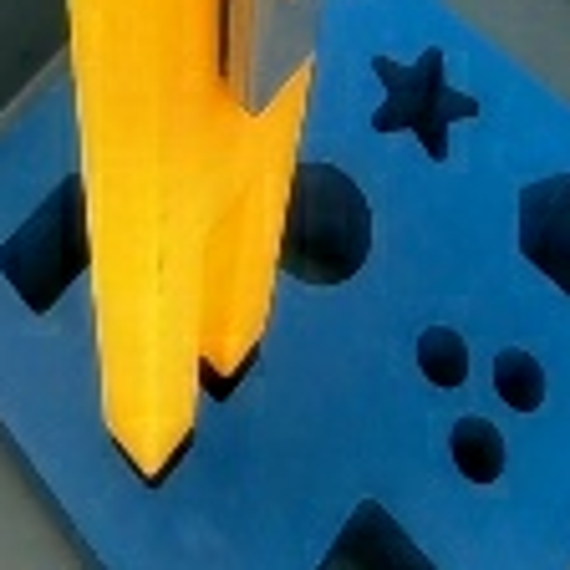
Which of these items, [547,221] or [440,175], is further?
[547,221]

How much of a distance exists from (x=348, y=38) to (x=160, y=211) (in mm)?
212

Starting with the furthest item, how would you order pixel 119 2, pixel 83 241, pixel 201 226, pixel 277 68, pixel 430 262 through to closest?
pixel 83 241 → pixel 430 262 → pixel 201 226 → pixel 277 68 → pixel 119 2

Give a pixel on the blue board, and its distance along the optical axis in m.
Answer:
[63, 363], 0.276 m

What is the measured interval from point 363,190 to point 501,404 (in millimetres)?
77

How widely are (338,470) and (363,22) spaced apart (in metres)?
0.15

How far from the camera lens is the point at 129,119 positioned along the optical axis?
137 millimetres

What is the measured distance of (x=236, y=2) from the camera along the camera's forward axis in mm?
128

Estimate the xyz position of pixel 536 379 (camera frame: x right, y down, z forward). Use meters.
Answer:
(0.088, 0.024, 0.301)

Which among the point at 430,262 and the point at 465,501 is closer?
the point at 465,501

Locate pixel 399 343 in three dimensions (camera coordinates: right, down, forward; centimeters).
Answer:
(4.0, 1.5, 29.5)

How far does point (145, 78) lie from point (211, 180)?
36mm

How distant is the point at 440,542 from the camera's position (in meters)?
0.27

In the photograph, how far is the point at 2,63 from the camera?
0.36 m

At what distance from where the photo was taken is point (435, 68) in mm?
353

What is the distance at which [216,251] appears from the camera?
198 millimetres

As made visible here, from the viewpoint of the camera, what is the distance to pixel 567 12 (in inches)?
17.11

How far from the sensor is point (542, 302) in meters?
0.31
